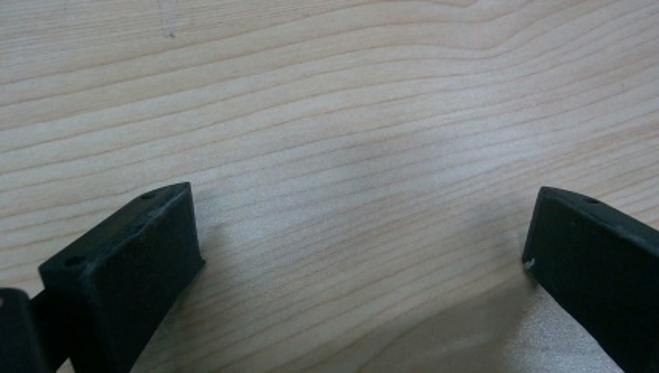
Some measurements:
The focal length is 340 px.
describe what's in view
two dark gripper fingers come in from the lower left and right edges, with a gap between them. below them is a pale wood-grain surface with nothing sitting on it between the fingers. there's a greyish, shiny-looking patch near the bottom right.
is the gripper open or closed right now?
it's open
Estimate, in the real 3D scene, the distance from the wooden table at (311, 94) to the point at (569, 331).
10.6 cm.
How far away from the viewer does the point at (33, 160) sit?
11.5 cm.
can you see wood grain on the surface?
yes, there are wavy grain lines running across it.
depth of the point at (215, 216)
10.8 cm.
